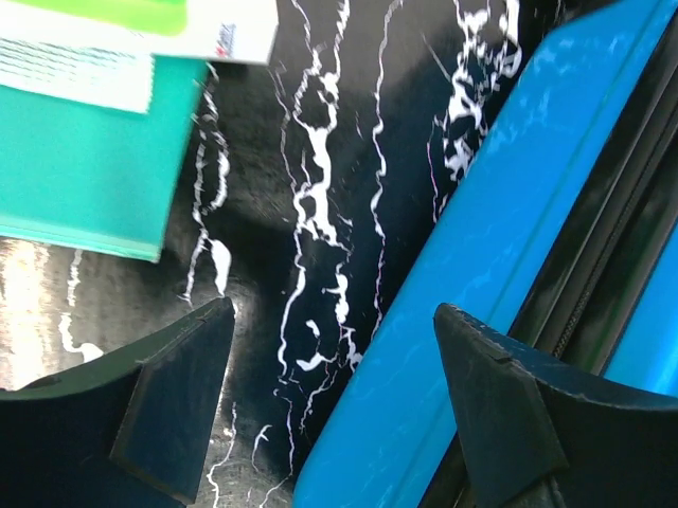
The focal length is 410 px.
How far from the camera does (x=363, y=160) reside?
0.758ft

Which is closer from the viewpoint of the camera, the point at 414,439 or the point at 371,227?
the point at 414,439

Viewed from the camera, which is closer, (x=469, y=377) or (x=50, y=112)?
(x=469, y=377)

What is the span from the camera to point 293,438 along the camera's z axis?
9.42 inches

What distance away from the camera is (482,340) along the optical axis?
10.4cm

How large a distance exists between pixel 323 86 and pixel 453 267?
0.115 metres

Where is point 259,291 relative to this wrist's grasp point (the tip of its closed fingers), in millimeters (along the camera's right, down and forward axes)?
(-41, -2, 67)

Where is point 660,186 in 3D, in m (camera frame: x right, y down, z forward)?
(0.120, -0.027, 0.153)

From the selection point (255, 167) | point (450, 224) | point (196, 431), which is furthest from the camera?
point (450, 224)

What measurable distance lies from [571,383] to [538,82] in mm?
215

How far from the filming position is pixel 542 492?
75 mm

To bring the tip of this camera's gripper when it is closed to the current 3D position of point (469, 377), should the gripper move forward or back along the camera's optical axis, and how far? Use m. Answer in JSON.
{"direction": "back", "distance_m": 0.037}

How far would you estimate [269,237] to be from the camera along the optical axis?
21.4 cm

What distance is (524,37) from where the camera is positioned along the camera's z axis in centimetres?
27.0

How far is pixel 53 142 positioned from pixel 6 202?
0.028m

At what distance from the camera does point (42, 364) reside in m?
0.177

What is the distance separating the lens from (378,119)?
0.759ft

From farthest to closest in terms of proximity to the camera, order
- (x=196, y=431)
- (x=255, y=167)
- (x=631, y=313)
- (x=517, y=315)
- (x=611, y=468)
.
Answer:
(x=255, y=167) → (x=517, y=315) → (x=631, y=313) → (x=196, y=431) → (x=611, y=468)

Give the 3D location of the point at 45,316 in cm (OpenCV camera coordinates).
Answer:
(-12.6, 2.5, 17.4)

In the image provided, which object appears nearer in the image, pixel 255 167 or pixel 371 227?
pixel 255 167

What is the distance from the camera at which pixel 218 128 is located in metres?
0.194

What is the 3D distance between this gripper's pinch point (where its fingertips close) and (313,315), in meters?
0.085

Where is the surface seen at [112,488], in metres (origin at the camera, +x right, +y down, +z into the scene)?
(-0.041, 0.041, 0.073)

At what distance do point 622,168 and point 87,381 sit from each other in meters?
0.190

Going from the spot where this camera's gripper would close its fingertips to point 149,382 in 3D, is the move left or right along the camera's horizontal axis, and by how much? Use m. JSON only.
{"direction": "left", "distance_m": 0.037}

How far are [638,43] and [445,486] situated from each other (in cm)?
21.1

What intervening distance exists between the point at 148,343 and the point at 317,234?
136mm
